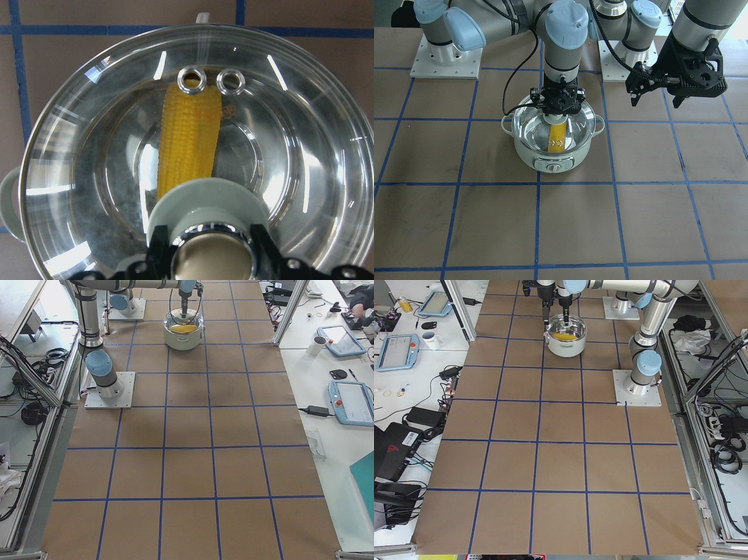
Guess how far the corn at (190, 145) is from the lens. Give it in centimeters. roughly 22.2 cm
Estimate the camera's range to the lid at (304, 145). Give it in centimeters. roughly 23.8 cm
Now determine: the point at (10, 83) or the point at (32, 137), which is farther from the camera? the point at (10, 83)
